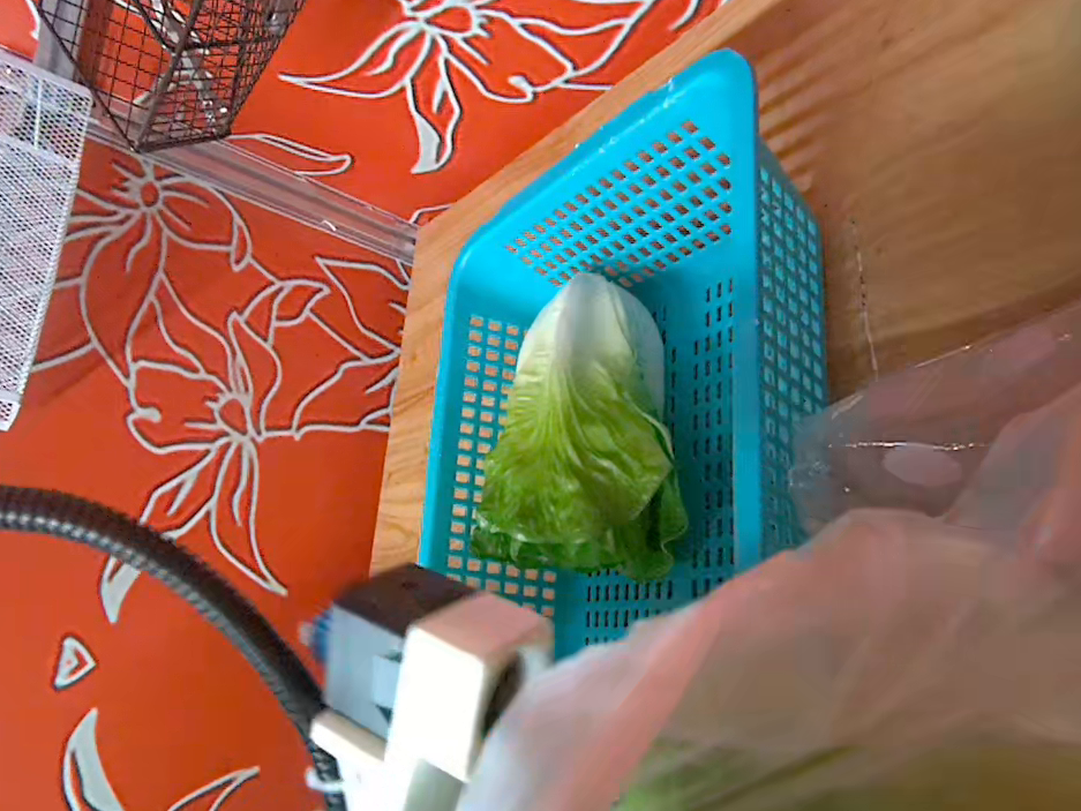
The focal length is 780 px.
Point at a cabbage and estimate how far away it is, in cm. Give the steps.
Position in the image: (580, 507)
Endpoints: (571, 569), (621, 290)
Size in pixels = √((621 − 571)² + (569 − 290)²) = 283 px
Physical size ≈ 16.3 cm
Distance from the camera = focal length × physical size / size in pixels = 780 × 16.3 / 283 = 44.9 cm
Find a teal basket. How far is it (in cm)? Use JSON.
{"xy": [673, 208], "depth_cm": 45.4}
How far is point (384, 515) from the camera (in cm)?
82.5
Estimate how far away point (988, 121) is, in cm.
35.8
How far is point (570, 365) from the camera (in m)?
0.457
